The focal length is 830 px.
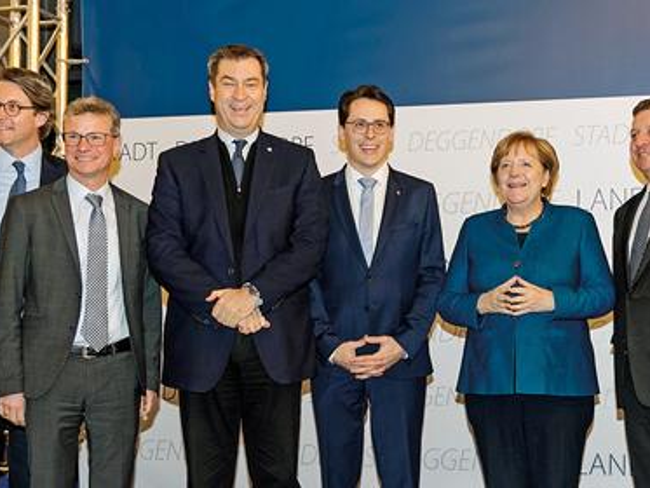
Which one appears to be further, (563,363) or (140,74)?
(140,74)

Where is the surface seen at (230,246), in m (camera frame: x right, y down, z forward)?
(-0.31, 0.01, 2.87)

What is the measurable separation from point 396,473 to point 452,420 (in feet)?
4.11

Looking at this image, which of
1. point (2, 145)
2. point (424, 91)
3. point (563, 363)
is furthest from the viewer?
point (424, 91)

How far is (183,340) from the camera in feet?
9.50

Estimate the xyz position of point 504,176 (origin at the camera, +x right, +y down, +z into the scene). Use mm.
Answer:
(638, -238, 2897)

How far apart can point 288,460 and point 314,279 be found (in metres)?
0.66

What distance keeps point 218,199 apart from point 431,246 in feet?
2.71

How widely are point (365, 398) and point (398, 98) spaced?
1.80 meters

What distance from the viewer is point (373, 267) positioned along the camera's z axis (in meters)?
3.07

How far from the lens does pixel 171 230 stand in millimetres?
2901

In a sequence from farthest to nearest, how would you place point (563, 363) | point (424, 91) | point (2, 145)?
point (424, 91), point (2, 145), point (563, 363)

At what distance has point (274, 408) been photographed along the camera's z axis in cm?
287

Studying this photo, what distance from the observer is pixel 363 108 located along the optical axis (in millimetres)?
3149

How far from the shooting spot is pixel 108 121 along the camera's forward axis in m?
2.99

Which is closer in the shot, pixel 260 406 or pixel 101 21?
pixel 260 406

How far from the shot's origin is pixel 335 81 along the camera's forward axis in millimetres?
4406

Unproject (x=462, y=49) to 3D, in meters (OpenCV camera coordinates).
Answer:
(0.71, -1.00, 4.21)

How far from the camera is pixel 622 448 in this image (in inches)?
156

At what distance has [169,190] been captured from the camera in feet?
9.66

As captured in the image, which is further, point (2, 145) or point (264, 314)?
point (2, 145)

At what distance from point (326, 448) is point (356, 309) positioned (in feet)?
1.70

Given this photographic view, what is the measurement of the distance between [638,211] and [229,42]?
8.29ft
